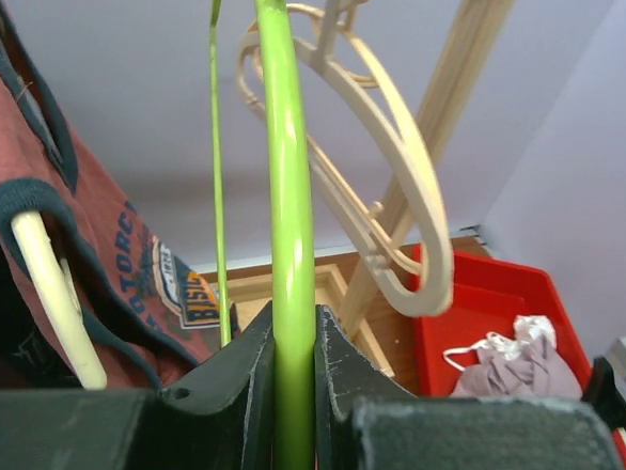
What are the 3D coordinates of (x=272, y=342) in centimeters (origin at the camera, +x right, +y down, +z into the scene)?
(-1.1, 2.9, 11.0)

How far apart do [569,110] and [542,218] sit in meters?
0.229

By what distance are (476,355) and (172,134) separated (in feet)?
2.063

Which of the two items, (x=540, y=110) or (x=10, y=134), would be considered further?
(x=540, y=110)

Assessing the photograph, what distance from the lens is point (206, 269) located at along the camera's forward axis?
0.797m

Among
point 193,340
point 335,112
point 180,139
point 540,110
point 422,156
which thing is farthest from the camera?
point 540,110

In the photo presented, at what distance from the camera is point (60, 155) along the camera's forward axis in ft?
1.260

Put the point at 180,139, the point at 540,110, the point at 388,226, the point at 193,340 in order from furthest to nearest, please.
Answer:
the point at 540,110 → the point at 180,139 → the point at 193,340 → the point at 388,226

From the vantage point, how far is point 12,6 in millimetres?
449

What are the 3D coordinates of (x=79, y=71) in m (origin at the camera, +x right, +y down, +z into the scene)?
(-0.283, -0.199, 0.510)

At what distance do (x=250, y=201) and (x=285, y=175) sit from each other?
638 millimetres

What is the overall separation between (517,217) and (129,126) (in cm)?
83.5

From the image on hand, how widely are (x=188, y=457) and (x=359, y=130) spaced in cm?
71.0

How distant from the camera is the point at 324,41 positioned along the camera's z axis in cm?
33.9

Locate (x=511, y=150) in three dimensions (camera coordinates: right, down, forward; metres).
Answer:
(0.436, -0.187, 0.905)

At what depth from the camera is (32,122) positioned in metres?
0.229

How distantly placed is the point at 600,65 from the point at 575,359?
1.768ft

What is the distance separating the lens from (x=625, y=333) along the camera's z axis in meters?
0.762

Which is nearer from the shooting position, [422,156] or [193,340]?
[422,156]

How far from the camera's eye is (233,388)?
76 millimetres

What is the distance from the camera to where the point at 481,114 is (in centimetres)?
79.8

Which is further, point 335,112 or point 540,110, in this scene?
point 540,110

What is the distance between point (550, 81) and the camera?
80.1 cm
